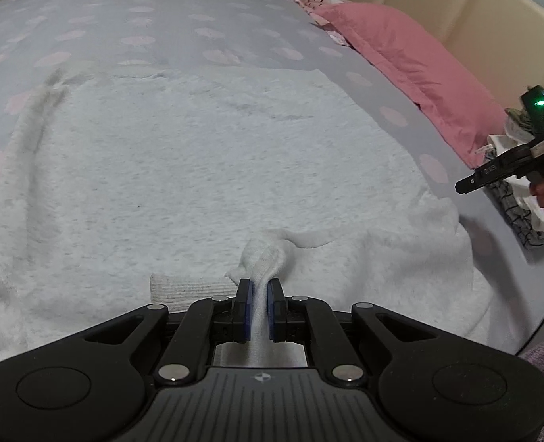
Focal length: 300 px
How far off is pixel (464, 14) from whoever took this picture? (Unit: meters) 0.708 m.
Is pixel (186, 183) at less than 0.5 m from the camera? Yes.
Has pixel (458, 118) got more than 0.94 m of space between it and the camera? No.
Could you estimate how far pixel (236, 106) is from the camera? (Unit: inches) About 15.0 in from the camera.
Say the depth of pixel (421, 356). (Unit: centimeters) Roughly 6.2 cm.
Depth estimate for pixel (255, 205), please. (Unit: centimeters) About 28.6 cm from the camera.
